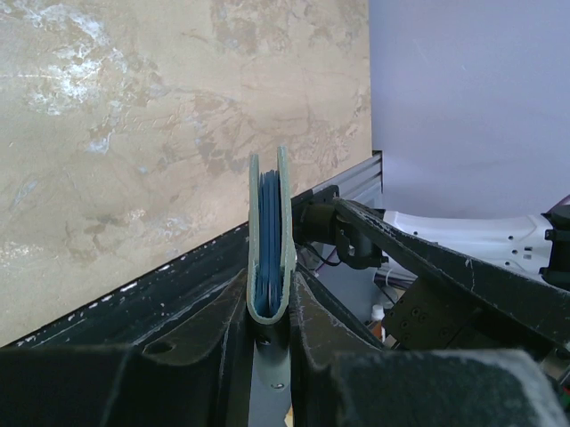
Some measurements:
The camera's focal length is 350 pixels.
- Pixel column 305, row 140 vs pixel column 74, row 141, which is nearer the lens?
- Between pixel column 305, row 140 and pixel column 74, row 141, the one more in the foreground is pixel column 74, row 141.
- Find the depth of pixel column 216, row 321. Roughly is fine.
- The camera sees pixel column 216, row 321 at a depth of 0.09 meters.
- Out of pixel column 124, row 238 and pixel column 351, row 274, which one is the farther away?
- Between pixel column 124, row 238 and pixel column 351, row 274, the greater distance from the camera belongs to pixel column 351, row 274.
- How far from pixel column 216, row 321 is pixel column 305, row 140? Roughly is fine.
- As the crow flies, pixel column 305, row 140 to pixel column 216, row 321 is 0.50 meters.
